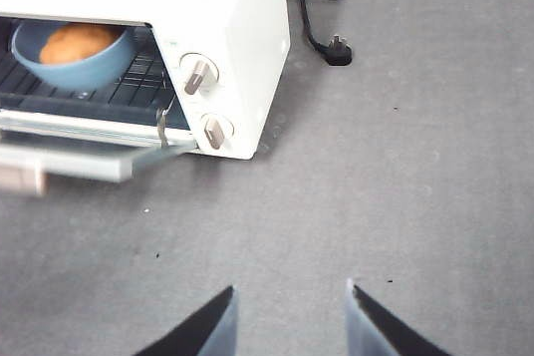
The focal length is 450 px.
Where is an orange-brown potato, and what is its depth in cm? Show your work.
Position in the image: (75, 41)
Edges: (42, 48), (120, 32)
Size in pixels = √((120 − 42)² + (48 − 32)²) = 80 px
Actual size ≈ 8.2 cm
Depth = focal length × actual size / size in pixels = 450 × 8.2 / 80 = 46.1 cm
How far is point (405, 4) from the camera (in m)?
0.703
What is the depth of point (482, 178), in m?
0.515
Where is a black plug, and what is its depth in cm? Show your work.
Position in the image: (339, 55)
Edges: (328, 46), (350, 61)
Size in pixels = √((350 − 328)² + (61 − 46)²) = 27 px
Actual size ≈ 3.9 cm
Depth = focal length × actual size / size in pixels = 450 × 3.9 / 27 = 65.0 cm
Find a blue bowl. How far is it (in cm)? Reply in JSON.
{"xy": [86, 75], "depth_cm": 45.9}
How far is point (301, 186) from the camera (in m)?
0.526
